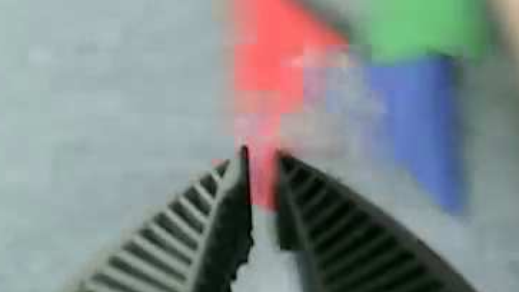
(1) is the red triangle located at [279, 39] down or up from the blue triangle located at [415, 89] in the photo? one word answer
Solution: up
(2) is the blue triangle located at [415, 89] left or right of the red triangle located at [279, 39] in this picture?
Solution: right
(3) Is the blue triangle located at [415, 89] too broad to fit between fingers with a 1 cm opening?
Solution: yes
